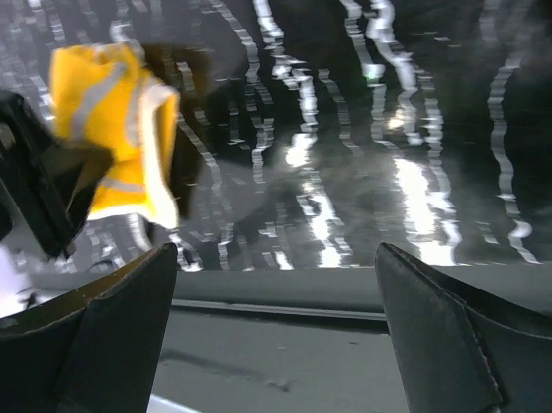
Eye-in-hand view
- Ignoring left-right and up-down, how far ahead of the fingers along the approach axis is the towel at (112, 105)? No need to be exact.
- 134 mm.
- How far left/right must the TCP travel to sit in line with the towel? No need to be exact.
- Left: 109 mm.
